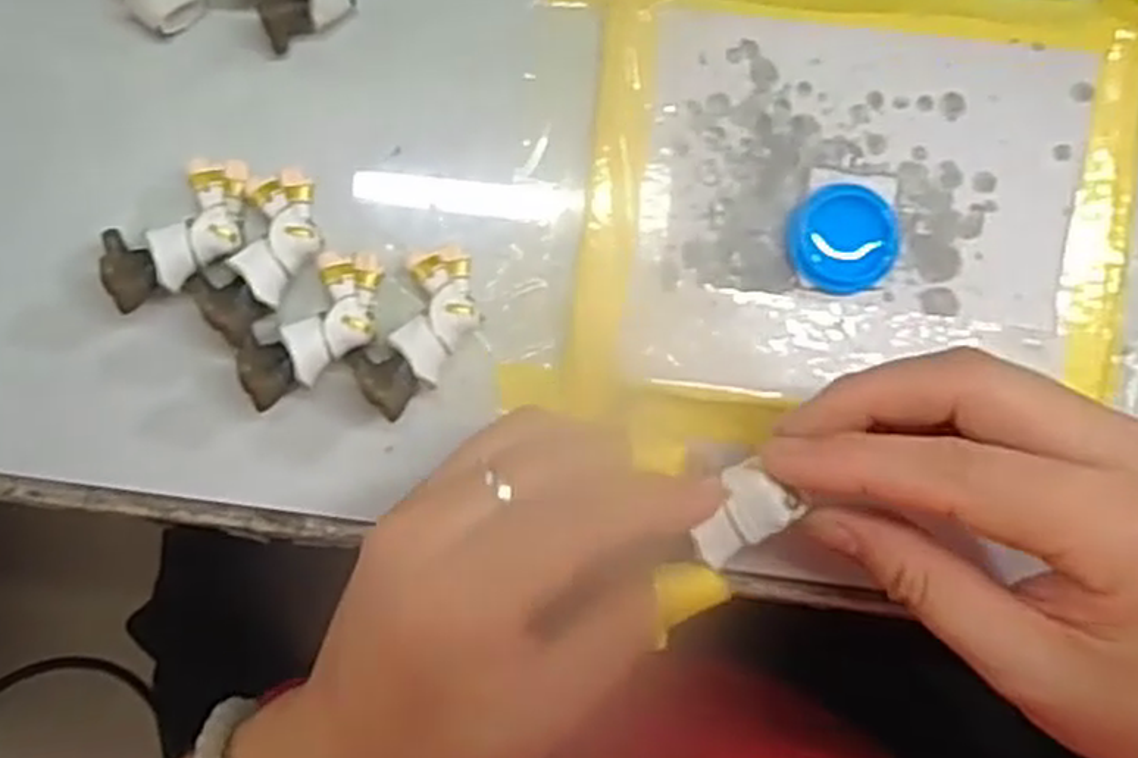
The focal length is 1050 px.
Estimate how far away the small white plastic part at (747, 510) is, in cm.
24.9
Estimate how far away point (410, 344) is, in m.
0.277
